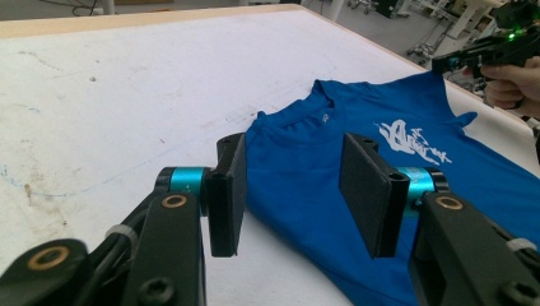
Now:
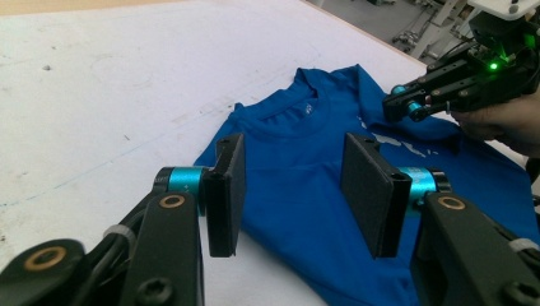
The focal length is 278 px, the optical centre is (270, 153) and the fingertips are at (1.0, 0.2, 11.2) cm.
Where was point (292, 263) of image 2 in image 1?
[311, 255]
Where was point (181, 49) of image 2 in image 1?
[207, 62]
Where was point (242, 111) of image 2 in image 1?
[264, 119]
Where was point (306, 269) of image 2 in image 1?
[324, 261]
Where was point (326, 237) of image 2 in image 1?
[343, 234]
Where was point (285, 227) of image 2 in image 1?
[305, 224]
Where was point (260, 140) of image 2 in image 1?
[281, 146]
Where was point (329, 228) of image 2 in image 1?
[345, 226]
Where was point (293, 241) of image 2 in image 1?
[311, 236]
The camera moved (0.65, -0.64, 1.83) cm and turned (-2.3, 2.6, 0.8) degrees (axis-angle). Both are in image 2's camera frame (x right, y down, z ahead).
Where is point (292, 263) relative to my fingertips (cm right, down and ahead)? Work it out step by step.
Same point in image 1: (311, 255)
Lens distortion: small
Corrected for the turn = (311, 255) rotated by (2.3, -2.6, -0.8) degrees = (299, 241)
Parallax in y = 241 - 263 = -22 px
Pixels from centre = 241 - 153 = 88 px
Depth = (focal length * move down - pixels from centre * move ahead) / parallax = (278 * (-0.64) - 88 * 1.83) / (-22) = (-177.92 - 161.04) / (-22) = -338.96 / (-22) = 15.4 cm
Right of the camera = (x - centre x) * depth / focal length = (292 - 270) * 15.4 / 278 = 1.2 cm
Down from the camera = (y - centre y) * depth / focal length = (263 - 153) * 15.4 / 278 = 6.1 cm
Offset = (right, down, depth) - fingertips = (1.2, 6.1, 15.4) - (1.0, 0.2, 11.2) = (0.2, 5.9, 4.2) cm
Would the fingertips close on that exact spot? no
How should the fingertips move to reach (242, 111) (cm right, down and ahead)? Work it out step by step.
Same point in image 1: (264, 119)
Lens distortion: small
Corrected for the turn = (264, 119) rotated by (2.3, -2.6, -0.8) degrees = (251, 108)
Parallax in x = 251 - 242 = 9 px, too small to triangulate
Depth by eye ≈ 24.2 cm
Right of the camera = (x - centre x) * depth / focal length = (242 - 270) * 24.2 / 278 = -2.4 cm
Down from the camera = (y - centre y) * depth / focal length = (111 - 153) * 24.2 / 278 = -3.7 cm
Offset = (right, down, depth) - fingertips = (-2.4, -3.7, 24.2) - (1.0, 0.2, 11.2) = (-3.4, -3.9, 13.0) cm
Would the fingertips close on that exact spot? no
